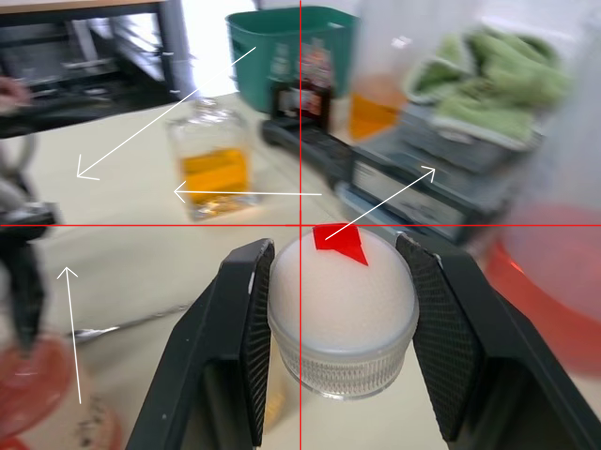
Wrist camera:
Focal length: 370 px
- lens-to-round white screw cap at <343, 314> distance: 7.9cm
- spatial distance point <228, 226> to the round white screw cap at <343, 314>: 39.4cm
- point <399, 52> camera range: 50.5cm
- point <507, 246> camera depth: 32.5cm
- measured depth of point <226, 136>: 41.7cm
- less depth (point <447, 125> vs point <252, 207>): point <447, 125>
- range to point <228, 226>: 46.1cm
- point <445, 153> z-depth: 40.5cm
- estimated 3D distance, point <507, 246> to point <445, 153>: 12.9cm
